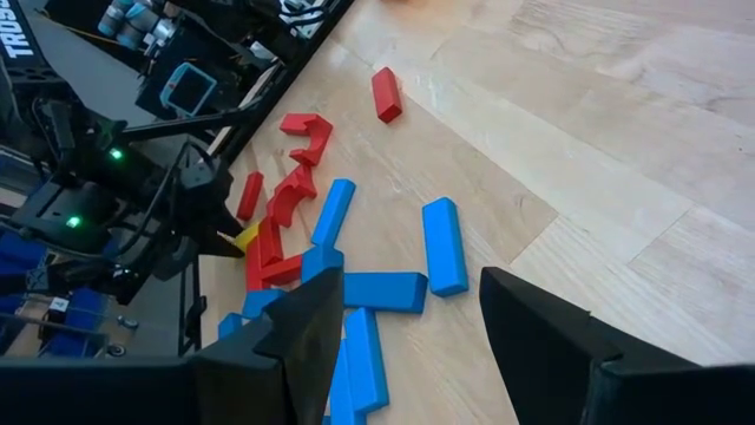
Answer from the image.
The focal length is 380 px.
**Question:** How much is the width of the blue block @ column 444, row 248?
**Answer:** approx. 2.7 cm

